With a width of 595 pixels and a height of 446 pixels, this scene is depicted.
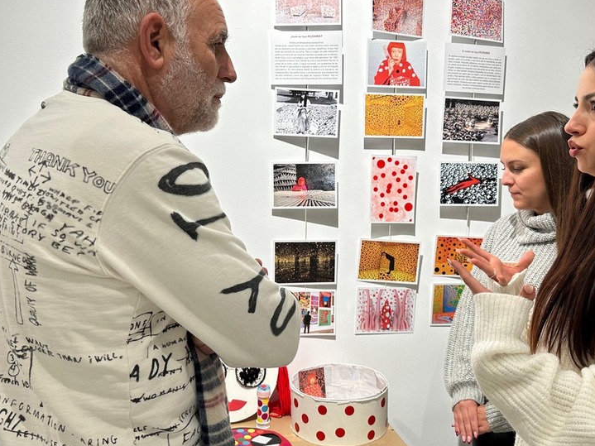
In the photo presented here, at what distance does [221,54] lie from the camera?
1.19 m

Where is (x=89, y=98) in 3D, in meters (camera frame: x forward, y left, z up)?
(1.00, 0.34, 0.20)

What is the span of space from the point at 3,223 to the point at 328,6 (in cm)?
147

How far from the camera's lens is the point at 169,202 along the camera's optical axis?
933mm

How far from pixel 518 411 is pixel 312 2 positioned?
5.12 ft

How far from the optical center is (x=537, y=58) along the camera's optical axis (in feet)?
7.48

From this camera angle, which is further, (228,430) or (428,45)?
(428,45)

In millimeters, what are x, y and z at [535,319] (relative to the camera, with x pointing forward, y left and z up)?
(1169, -456, -186)

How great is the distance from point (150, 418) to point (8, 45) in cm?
154

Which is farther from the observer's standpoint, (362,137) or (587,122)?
(362,137)

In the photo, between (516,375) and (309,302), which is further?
(309,302)

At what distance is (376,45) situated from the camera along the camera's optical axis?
2145mm

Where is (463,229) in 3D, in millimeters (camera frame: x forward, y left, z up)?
(2291, -624, -25)

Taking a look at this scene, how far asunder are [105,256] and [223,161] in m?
1.26

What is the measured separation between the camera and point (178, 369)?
3.38 feet

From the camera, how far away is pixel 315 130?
2152 mm

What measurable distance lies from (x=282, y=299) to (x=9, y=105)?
1.46 meters

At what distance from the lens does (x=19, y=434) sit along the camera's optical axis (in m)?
1.03

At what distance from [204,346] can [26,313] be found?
29cm

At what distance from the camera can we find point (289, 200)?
2.18 meters

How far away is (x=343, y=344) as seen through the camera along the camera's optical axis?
7.42 feet
